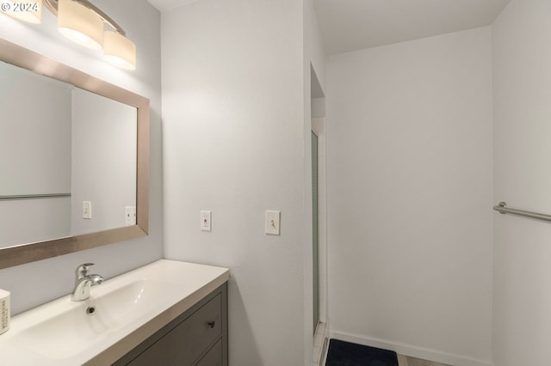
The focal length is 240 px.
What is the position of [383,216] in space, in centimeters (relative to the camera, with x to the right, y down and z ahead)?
(89, 28, 201)

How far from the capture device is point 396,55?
196cm

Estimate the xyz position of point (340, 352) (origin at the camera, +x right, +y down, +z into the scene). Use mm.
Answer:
(519, 1358, 1956)

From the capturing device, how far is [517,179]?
4.79 feet

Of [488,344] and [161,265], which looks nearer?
[161,265]

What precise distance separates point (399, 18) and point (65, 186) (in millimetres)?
2192

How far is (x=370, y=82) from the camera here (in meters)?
2.03

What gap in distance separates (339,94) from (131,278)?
1988mm

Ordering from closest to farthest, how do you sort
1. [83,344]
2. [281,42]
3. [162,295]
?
[83,344] → [162,295] → [281,42]

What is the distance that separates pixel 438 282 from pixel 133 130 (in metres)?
2.35

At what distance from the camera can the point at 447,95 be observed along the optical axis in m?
1.85

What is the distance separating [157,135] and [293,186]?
91 cm

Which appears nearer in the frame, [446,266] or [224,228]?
[224,228]

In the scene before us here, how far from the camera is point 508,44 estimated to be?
155cm

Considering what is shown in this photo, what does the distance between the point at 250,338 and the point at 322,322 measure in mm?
968

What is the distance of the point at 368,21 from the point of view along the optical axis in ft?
5.58

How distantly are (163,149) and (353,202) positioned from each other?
5.00 ft

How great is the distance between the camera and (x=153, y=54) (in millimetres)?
1497

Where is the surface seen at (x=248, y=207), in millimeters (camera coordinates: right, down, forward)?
(-148, 134, 1333)

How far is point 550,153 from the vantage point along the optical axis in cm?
119

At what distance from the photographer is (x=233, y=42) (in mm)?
1360

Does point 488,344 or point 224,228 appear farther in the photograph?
point 488,344

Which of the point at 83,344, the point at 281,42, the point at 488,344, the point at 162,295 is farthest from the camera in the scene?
the point at 488,344
